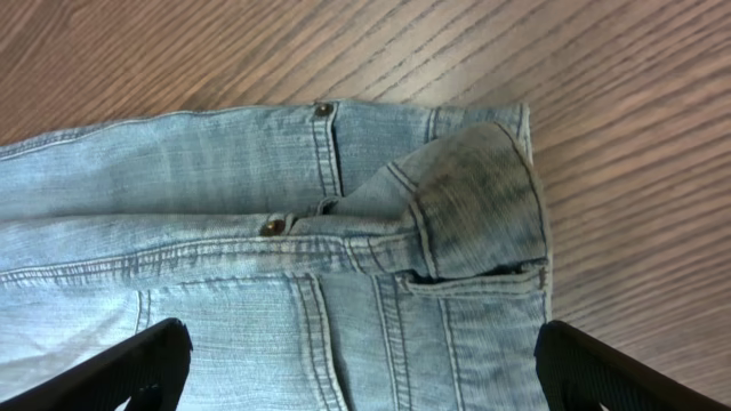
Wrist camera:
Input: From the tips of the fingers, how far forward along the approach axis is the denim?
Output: 8 cm
